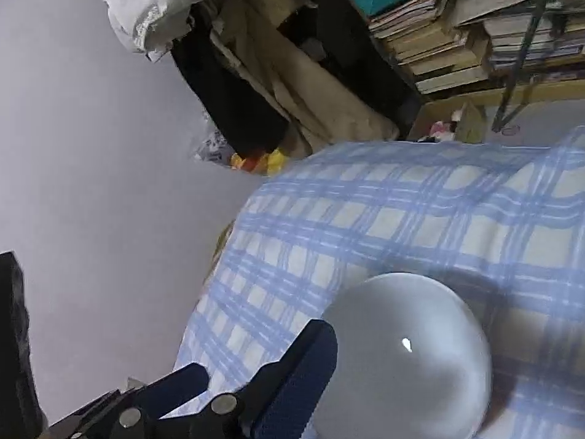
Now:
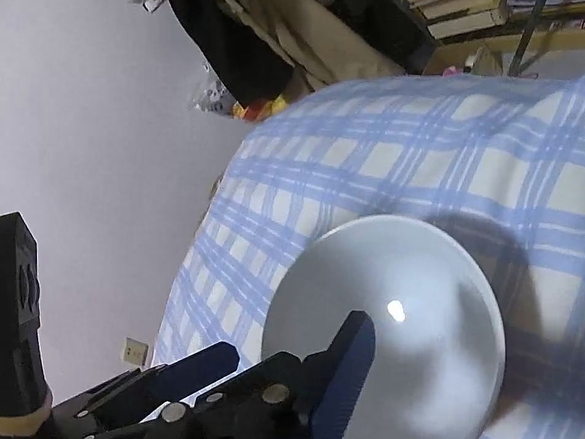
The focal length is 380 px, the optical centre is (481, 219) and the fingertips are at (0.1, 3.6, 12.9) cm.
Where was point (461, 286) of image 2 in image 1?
[458, 325]
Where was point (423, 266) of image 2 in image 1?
[429, 311]
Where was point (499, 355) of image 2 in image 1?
[488, 375]
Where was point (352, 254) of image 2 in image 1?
[371, 305]
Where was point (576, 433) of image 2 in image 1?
[552, 432]
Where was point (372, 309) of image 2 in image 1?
[387, 346]
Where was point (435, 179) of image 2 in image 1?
[433, 240]
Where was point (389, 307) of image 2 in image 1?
[404, 342]
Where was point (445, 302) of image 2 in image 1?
[446, 338]
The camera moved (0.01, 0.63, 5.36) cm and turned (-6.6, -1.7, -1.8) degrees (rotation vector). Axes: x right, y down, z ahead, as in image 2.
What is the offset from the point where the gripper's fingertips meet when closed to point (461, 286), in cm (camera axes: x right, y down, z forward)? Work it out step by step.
Match in image 1: (458, 325)
Lens distortion: small
With the camera's turn undone = (458, 325) rotated by (6.6, 1.7, 1.8) degrees = (467, 278)
Parallax in y = 278 - 286 = -8 px, too small to triangulate
Estimated depth ≈ 15.4 cm
Right of the camera = (x - centre x) × depth / focal length = (461 - 481) × 15.4 / 380 = -0.8 cm
Down from the camera = (y - centre y) × depth / focal length = (286 - 219) × 15.4 / 380 = 2.7 cm
From the fingertips = (right, down, depth) - fingertips = (-0.8, 2.7, 15.4) - (0.1, 3.6, 12.9) = (-0.9, -0.9, 2.5) cm
Would closing now pinch that exact spot? no
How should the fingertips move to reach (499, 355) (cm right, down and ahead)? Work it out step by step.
Match in image 1: (488, 375)
Lens distortion: too large to triangulate
Estimated depth ≈ 12.2 cm
Right of the camera ≈ 0.6 cm
Down from the camera ≈ 4.6 cm
From the fingertips = (right, down, depth) - fingertips = (0.6, 4.6, 12.2) - (0.1, 3.6, 12.9) = (0.5, 1.0, -0.7) cm
Would closing now pinch that exact spot? yes
